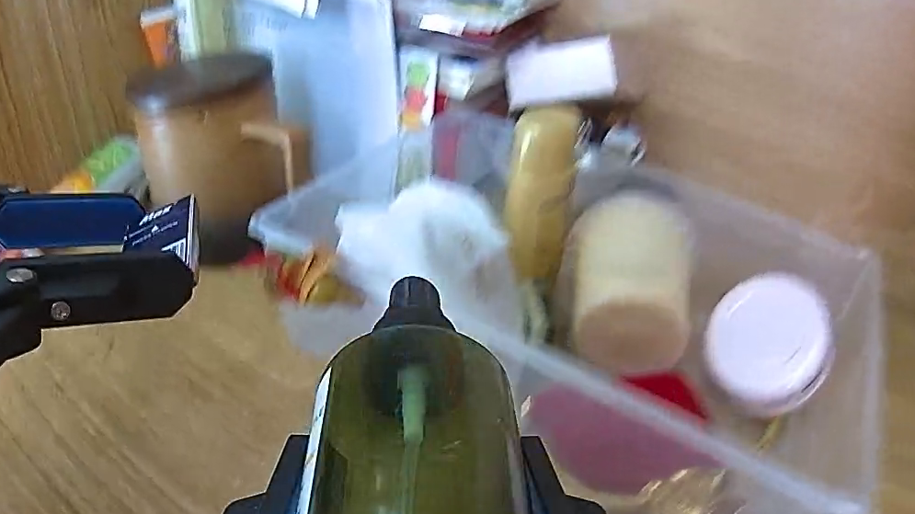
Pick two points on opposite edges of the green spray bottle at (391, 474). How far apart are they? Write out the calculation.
True size ≈ 3.5 cm
Endpoints: (305, 486), (522, 458)
Apparent size = √((522 - 305)² + (486 - 458)²) = 219 px
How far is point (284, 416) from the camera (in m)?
0.251
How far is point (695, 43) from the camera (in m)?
0.314
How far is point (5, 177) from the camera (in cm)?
34.3
